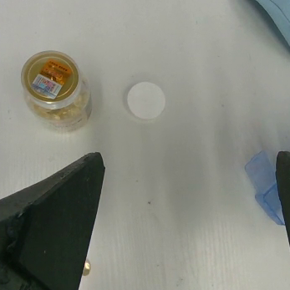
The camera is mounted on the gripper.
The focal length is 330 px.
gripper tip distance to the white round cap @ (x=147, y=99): 19.6 centimetres.
